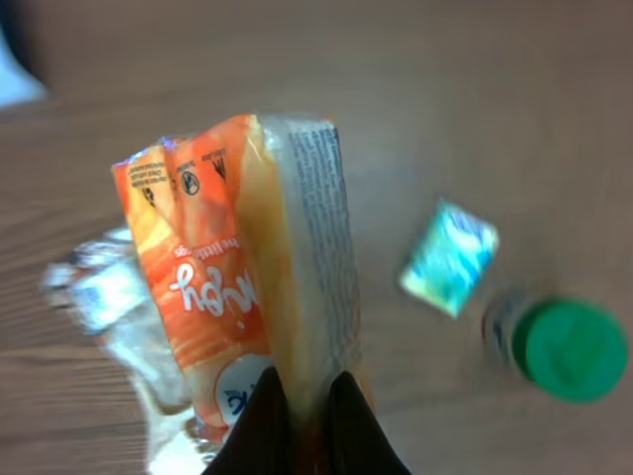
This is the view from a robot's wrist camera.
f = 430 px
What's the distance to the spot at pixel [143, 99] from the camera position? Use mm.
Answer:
371
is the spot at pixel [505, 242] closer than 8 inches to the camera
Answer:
No
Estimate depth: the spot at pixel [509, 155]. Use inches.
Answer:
14.0
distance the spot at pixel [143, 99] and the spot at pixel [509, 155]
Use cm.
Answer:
31.6
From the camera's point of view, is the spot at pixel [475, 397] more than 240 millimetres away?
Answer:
Yes
